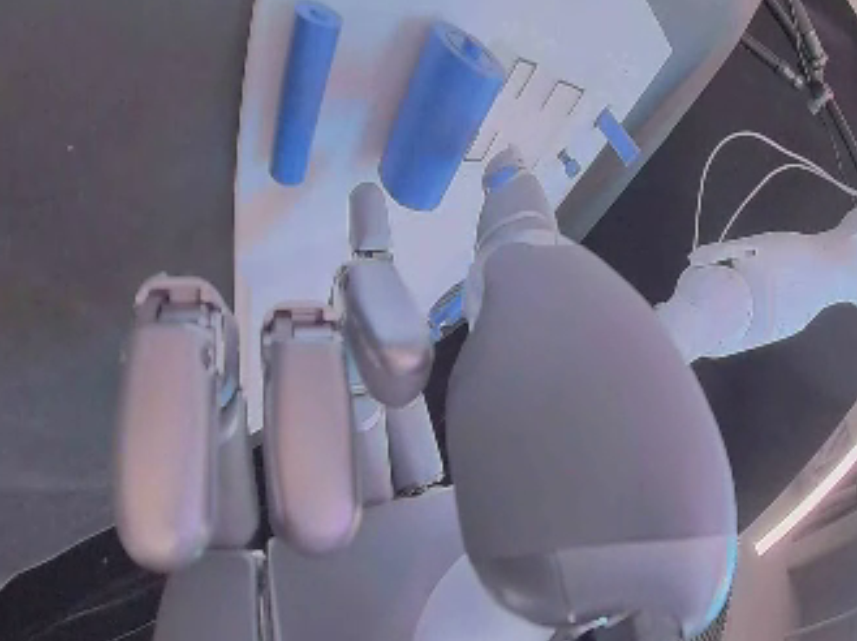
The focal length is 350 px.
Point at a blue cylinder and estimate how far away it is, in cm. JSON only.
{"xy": [454, 84], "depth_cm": 11.6}
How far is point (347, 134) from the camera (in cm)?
13.6
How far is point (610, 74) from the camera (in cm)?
24.2
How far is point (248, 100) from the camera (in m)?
0.098
